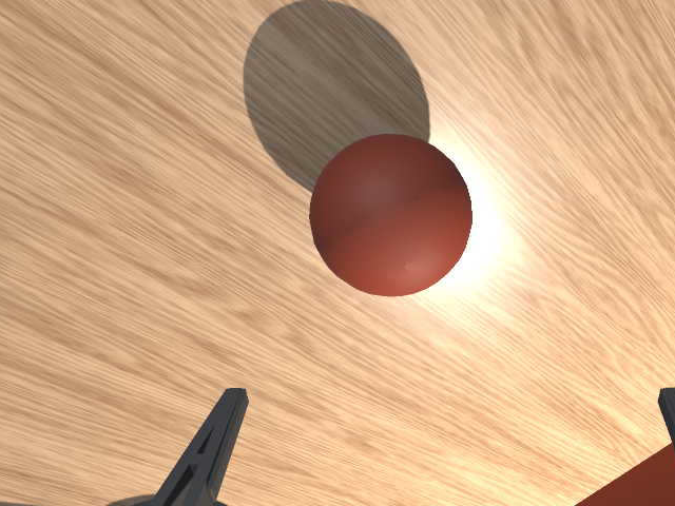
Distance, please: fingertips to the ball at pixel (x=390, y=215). approx. 10.0 centimetres
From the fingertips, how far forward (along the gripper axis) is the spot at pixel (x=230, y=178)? approx. 14.1 centimetres
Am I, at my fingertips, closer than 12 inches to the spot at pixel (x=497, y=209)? yes
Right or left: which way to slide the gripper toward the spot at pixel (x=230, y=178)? left
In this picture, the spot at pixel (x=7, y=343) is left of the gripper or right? left
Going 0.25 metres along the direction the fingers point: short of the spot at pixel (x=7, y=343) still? no
